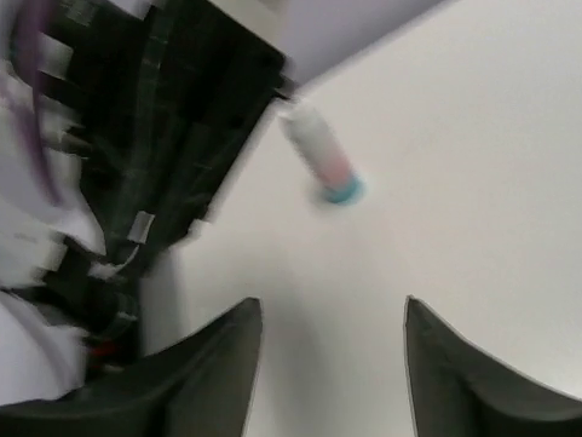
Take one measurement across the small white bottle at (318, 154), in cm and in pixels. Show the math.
True span ≈ 4.2 cm
Endpoints: (307, 162), (337, 143)
Apparent span = sqrt((337 - 307)^2 + (162 - 143)^2) = 36 px
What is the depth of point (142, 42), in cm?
19.5
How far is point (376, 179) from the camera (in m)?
0.578
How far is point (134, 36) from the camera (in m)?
0.202
